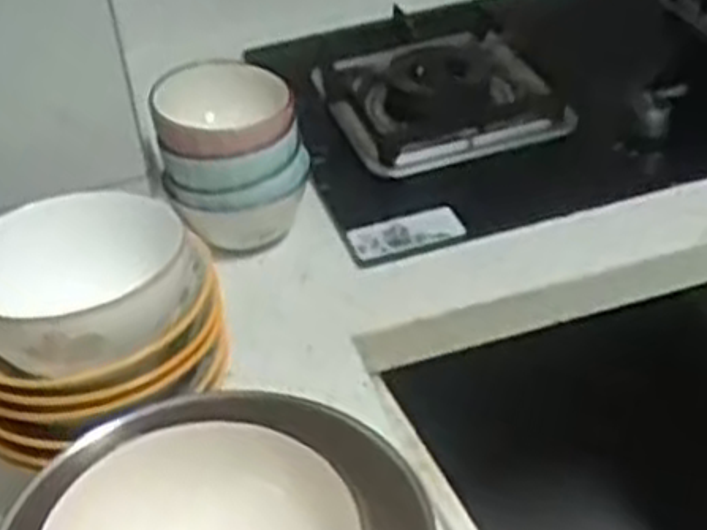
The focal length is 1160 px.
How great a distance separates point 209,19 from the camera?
133.7 cm

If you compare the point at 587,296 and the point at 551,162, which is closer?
the point at 587,296

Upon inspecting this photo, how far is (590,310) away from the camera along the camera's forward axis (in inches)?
38.98

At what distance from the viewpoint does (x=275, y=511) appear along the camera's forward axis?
26.27 inches

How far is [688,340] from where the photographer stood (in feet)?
5.236

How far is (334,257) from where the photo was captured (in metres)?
0.992

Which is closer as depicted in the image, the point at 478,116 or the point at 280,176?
the point at 280,176

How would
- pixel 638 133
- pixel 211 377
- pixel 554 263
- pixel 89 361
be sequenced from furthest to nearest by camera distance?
pixel 638 133, pixel 554 263, pixel 211 377, pixel 89 361

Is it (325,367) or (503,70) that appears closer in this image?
(325,367)

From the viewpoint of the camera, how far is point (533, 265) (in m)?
0.971

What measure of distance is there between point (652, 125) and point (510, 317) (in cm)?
27.1

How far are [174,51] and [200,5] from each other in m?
0.064

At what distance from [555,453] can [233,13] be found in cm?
73.5

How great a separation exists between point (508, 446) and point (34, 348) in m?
0.983

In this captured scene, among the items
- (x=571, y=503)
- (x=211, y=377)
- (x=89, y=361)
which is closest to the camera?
(x=89, y=361)

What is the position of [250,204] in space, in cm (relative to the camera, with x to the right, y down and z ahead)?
(-8.6, -5.0, 95.9)

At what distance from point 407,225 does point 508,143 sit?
16.8 centimetres

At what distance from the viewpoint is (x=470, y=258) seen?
983 mm

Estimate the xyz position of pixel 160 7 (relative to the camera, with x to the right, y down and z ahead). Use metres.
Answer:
(-0.222, -0.297, 1.318)

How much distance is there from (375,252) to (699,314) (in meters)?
0.708

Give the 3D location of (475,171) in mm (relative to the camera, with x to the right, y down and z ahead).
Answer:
(118, -90, 1119)

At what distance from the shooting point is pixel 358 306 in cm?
96.3

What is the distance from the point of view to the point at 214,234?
966mm
